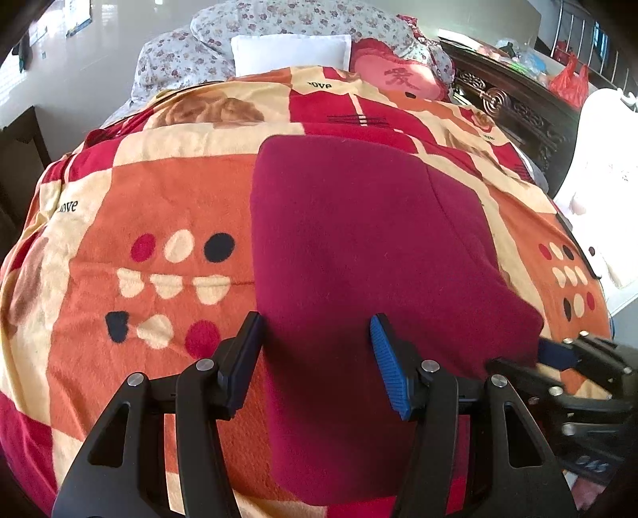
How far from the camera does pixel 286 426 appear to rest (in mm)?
96

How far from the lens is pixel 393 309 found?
12.6 cm

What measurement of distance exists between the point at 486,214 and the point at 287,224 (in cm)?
25.7

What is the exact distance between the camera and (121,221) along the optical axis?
20.2 centimetres

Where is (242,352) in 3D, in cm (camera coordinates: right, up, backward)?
(-2.8, -3.5, -8.7)

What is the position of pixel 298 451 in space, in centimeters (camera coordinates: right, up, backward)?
(-0.8, -8.9, -8.9)

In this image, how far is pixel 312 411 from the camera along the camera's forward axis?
9.8cm

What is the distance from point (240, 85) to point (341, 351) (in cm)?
45.8

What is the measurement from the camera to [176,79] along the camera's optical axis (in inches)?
23.13

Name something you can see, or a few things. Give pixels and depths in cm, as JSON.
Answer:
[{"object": "maroon garment", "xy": [359, 246], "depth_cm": 14.1}]

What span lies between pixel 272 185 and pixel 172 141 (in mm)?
189

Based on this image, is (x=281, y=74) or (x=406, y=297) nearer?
(x=406, y=297)

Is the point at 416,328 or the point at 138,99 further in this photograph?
the point at 138,99

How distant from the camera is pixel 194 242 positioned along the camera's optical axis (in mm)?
204

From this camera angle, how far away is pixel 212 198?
230 millimetres

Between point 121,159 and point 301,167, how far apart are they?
0.256 m

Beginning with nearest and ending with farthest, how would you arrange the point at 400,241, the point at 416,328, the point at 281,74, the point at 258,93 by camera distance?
the point at 416,328
the point at 400,241
the point at 258,93
the point at 281,74

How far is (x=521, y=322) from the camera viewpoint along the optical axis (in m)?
0.111
